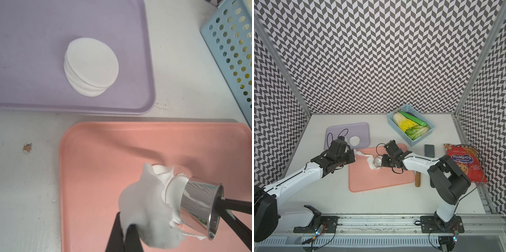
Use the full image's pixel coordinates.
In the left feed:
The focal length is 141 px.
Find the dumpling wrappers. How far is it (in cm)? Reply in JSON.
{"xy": [91, 65], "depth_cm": 18.4}
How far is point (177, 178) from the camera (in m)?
0.23
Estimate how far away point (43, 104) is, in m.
0.19
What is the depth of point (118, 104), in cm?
22.5
